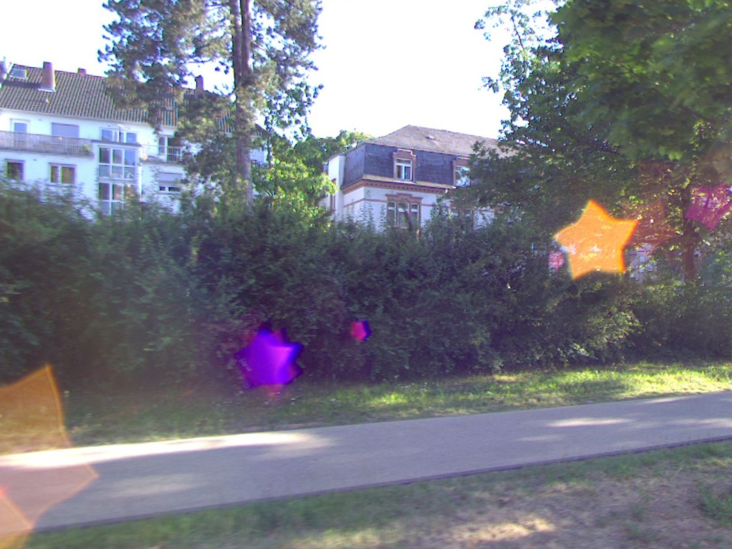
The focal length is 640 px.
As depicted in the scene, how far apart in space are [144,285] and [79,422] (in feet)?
5.22

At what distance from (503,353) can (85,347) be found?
18.5ft

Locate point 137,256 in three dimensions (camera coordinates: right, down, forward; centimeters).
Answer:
(-288, -22, 875)

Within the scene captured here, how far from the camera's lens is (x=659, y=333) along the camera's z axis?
1081cm

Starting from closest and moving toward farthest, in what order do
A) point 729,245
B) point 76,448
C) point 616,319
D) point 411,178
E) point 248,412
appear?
1. point 76,448
2. point 248,412
3. point 616,319
4. point 729,245
5. point 411,178

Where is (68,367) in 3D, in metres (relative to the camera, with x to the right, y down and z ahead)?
(-3.32, 1.02, 7.83)

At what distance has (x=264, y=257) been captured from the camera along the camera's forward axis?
834 cm

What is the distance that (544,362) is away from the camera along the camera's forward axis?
10.6m

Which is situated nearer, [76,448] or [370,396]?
[76,448]

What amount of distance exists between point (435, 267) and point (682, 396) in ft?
13.5

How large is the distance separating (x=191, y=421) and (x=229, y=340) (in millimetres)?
1030

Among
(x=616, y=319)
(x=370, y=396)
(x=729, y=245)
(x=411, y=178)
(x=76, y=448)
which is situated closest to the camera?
(x=76, y=448)

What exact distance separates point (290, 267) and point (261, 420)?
71.9 inches

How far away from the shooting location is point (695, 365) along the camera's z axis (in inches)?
440

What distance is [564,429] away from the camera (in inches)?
285

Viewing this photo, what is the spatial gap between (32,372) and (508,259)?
5.78 m

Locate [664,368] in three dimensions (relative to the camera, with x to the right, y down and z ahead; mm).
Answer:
(5336, 1612, 10841)

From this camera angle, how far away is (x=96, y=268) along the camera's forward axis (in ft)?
23.7

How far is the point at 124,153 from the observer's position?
155ft

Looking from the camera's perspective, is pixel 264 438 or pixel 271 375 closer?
pixel 264 438

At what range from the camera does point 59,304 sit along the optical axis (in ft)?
25.5

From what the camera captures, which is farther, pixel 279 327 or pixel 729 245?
pixel 729 245

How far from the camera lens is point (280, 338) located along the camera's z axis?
784 cm
